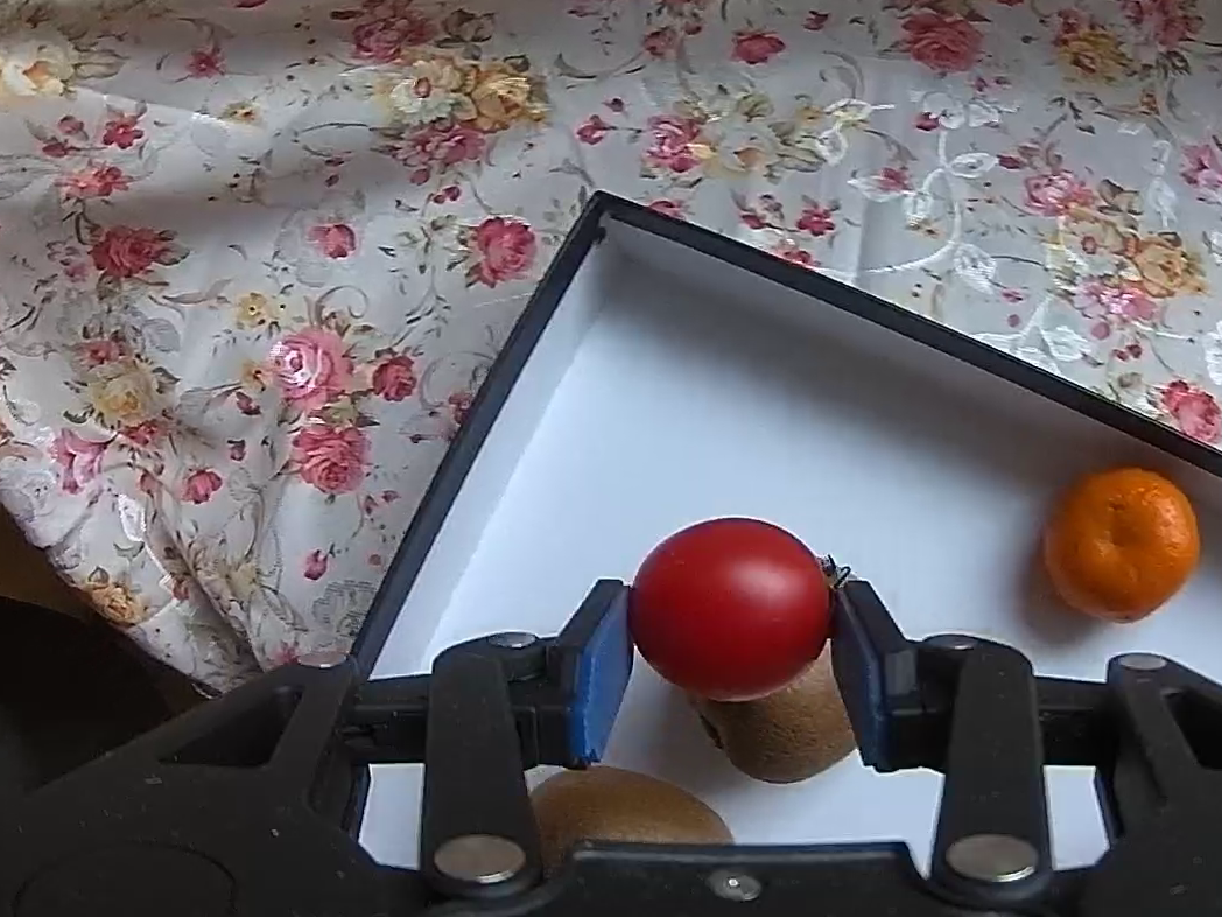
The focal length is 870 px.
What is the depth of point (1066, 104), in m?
0.298
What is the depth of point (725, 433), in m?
0.254
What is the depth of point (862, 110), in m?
0.298
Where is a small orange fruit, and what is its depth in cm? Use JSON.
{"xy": [1123, 531], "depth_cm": 20.9}
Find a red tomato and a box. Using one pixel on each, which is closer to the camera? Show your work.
Red tomato: at (728, 609), depth ≈ 13.6 cm
Box: at (675, 378), depth ≈ 26.0 cm
Comparison: 13.6 < 26.0
Closer: red tomato
